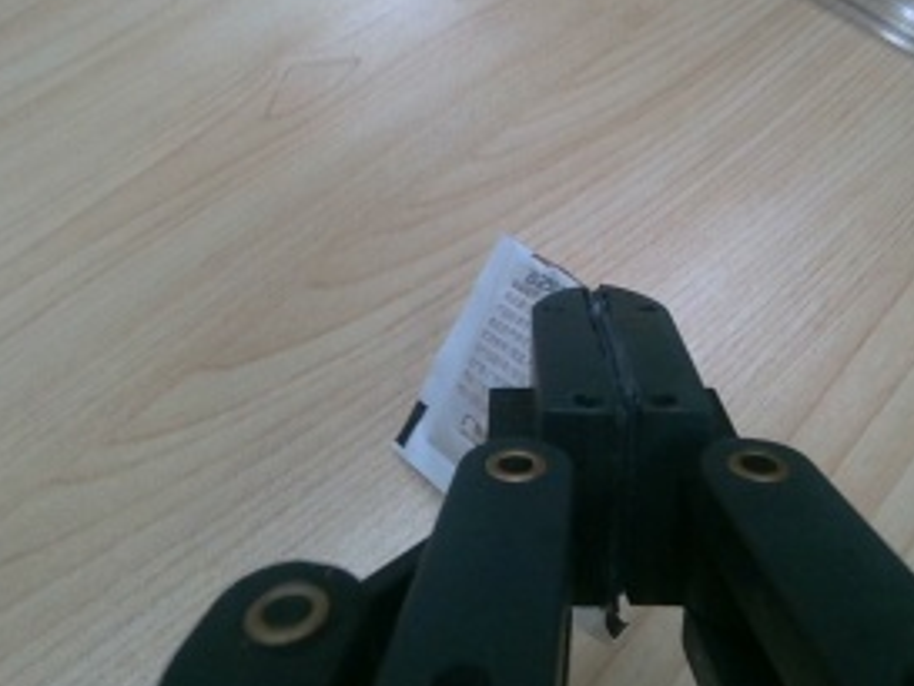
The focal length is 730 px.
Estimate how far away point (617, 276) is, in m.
0.171
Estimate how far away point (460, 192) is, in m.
0.183
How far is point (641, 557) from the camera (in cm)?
8.1
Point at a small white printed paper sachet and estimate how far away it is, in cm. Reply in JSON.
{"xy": [493, 346], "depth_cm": 13.7}
